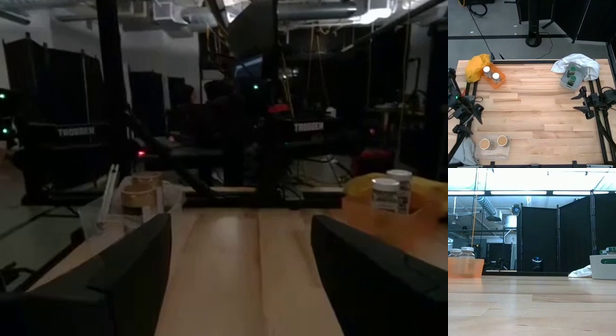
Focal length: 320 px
[request] I need the actual distance from the white-lidded jars near 390,193 to the spot at pixel 292,314, not the on-screen one. I need it in m. A rough figure will do.
[reply] 0.30m
[request] In the actual world, the spot at pixel 249,181 is how far from the spot at pixel 351,165 (m)? A rough figure will do.
[reply] 3.38m
[request] Need the farther of the white-lidded jars near 390,193 and the spot at pixel 351,165 from the camera.
[reply] the spot at pixel 351,165
[request] Give the depth of the spot at pixel 307,323 relative to the camera. I need it in m. A rough figure will do.
[reply] 0.37m
[request] For the log: distance between the spot at pixel 307,323 and the spot at pixel 376,211 (m)? A rough figure will do.
[reply] 0.28m
[request] How much distance lies between the spot at pixel 296,134 and the spot at pixel 19,45, point to point (m)? A rough figure will do.
[reply] 3.12m
